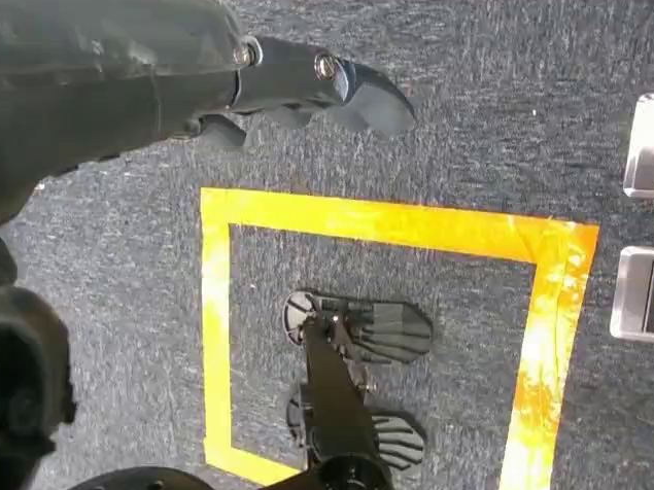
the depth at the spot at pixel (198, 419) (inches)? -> 34 inches
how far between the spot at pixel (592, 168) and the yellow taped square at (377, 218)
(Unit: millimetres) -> 263 millimetres
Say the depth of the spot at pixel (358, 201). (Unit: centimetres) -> 63 centimetres
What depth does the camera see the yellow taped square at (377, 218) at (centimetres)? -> 63 centimetres
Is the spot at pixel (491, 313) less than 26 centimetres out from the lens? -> No
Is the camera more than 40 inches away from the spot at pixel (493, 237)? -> No
